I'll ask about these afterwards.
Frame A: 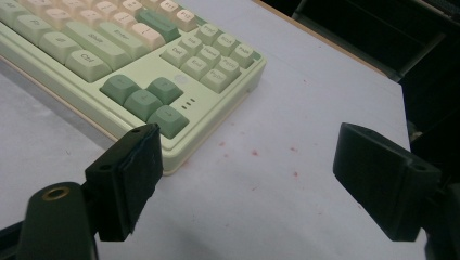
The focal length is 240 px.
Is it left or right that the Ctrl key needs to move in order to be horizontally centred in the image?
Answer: Right
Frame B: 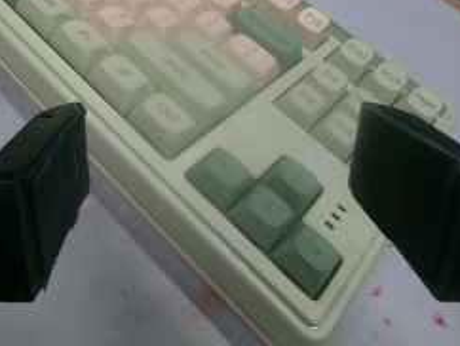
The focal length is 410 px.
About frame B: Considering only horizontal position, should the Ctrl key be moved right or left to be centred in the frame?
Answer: Right
